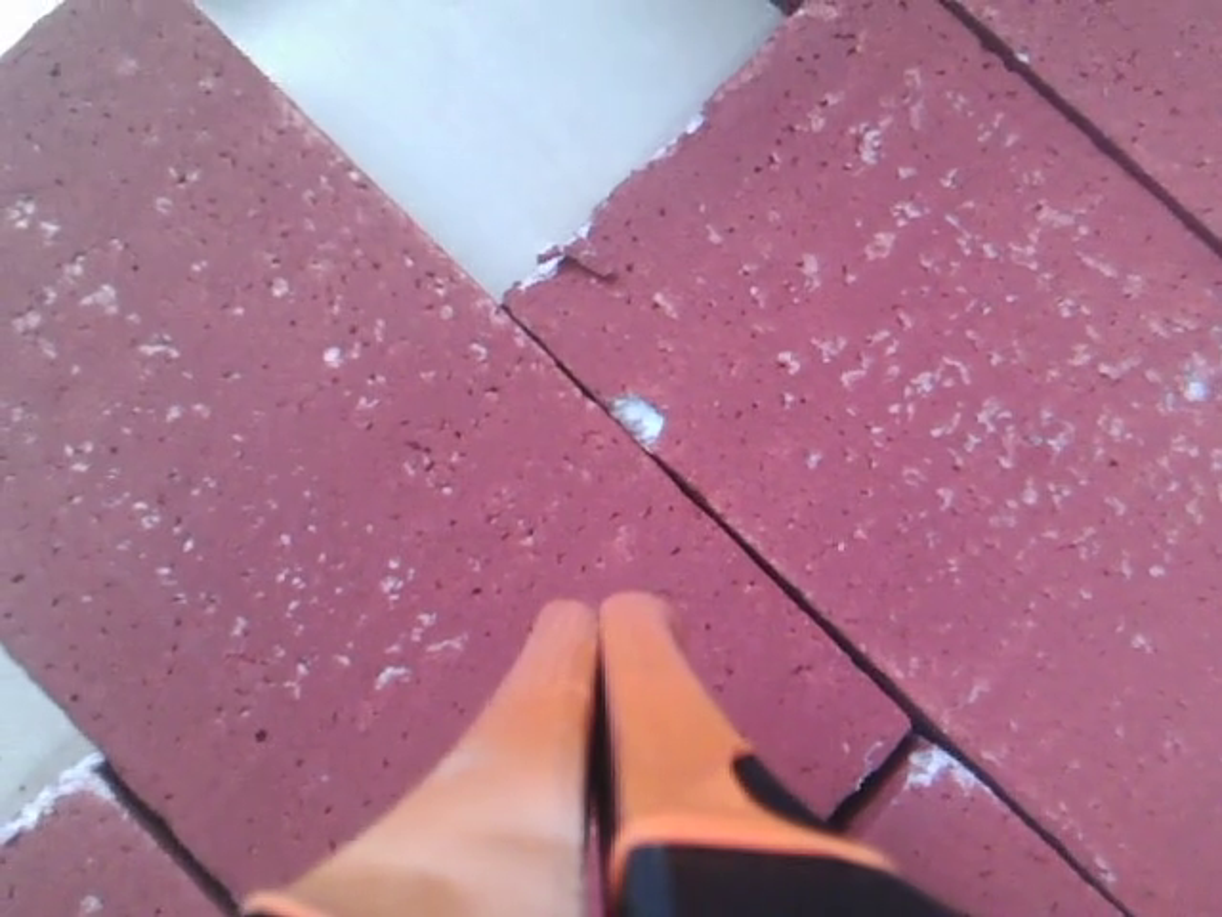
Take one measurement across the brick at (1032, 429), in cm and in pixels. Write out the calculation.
Actual size ≈ 11.7 cm
Edge pixels: (840, 629), (1207, 248)
Apparent size = sqrt((1207 - 840)^2 + (629 - 248)^2) = 529 px
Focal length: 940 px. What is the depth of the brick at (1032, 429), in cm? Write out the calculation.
Distance from the camera = focal length * actual size / apparent size = 940 * 11.7 / 529 = 20.8 cm
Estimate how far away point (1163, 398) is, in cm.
20.4
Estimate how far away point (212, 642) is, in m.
0.189
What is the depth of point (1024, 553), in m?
0.198
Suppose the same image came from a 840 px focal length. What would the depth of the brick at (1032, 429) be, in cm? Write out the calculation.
Distance from the camera = focal length * actual size / apparent size = 840 * 11.7 / 529 = 18.6 cm
